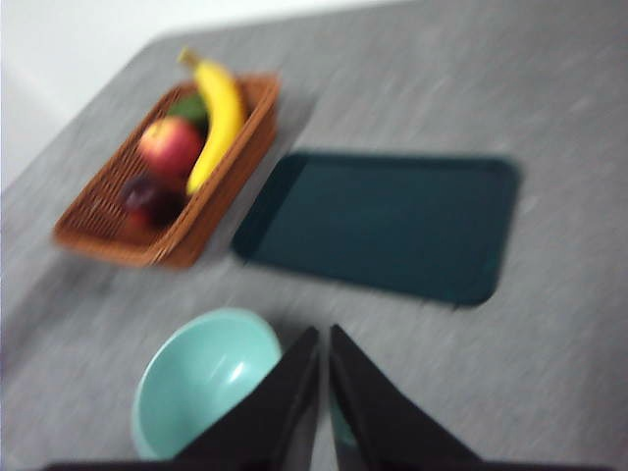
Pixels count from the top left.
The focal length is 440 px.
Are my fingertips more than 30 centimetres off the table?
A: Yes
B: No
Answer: B
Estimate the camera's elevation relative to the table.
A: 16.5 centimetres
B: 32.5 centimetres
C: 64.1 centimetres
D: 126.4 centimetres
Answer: B
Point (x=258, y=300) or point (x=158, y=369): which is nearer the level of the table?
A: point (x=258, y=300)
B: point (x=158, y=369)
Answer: A
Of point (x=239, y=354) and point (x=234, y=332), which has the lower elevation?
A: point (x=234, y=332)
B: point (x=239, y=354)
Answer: B
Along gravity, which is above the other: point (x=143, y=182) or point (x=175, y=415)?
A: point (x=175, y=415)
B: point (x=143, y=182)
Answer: B
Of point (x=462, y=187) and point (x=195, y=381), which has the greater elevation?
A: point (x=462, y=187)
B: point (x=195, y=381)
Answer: B
